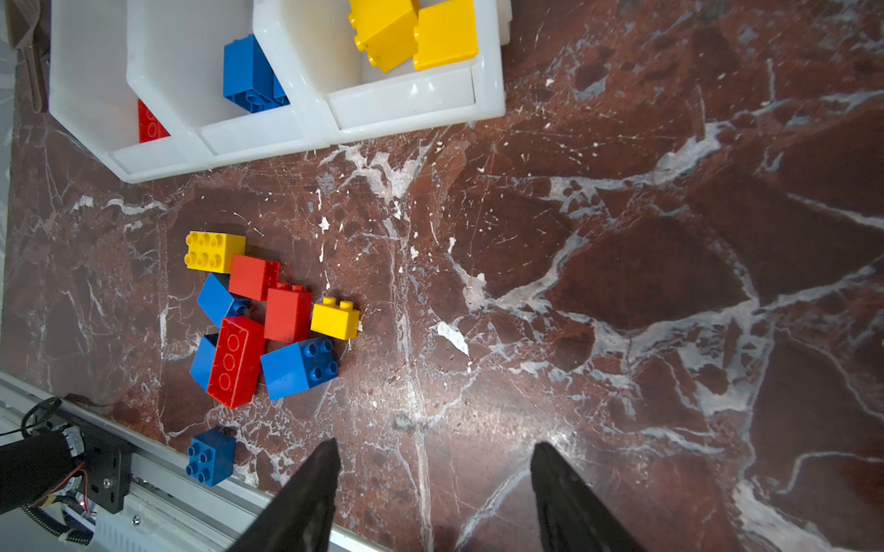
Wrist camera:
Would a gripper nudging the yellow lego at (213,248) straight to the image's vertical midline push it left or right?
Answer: right
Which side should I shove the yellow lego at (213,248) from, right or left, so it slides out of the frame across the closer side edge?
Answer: right
